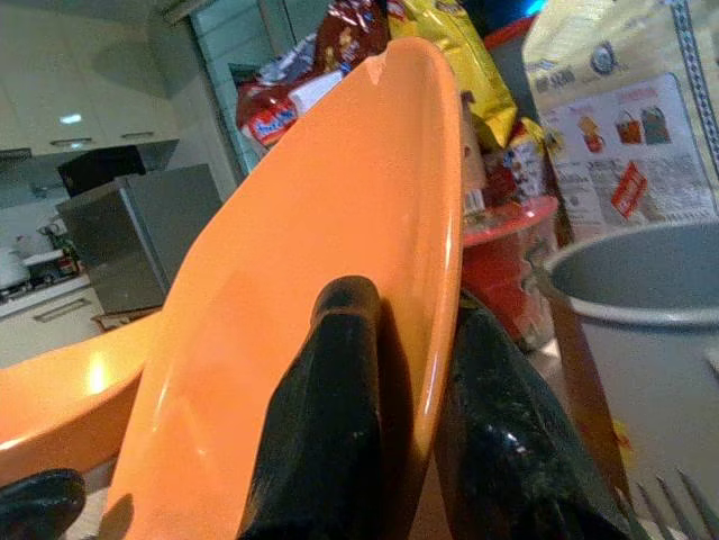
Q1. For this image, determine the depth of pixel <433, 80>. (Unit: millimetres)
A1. 100 mm

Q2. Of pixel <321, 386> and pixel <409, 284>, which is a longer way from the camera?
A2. pixel <409, 284>

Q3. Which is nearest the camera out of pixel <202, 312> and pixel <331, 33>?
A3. pixel <202, 312>

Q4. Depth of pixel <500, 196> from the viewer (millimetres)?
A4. 362 mm

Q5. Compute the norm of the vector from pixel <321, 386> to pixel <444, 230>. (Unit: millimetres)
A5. 29 mm

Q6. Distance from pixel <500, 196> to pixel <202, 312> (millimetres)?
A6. 243 mm

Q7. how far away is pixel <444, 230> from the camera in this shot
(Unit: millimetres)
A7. 69 mm

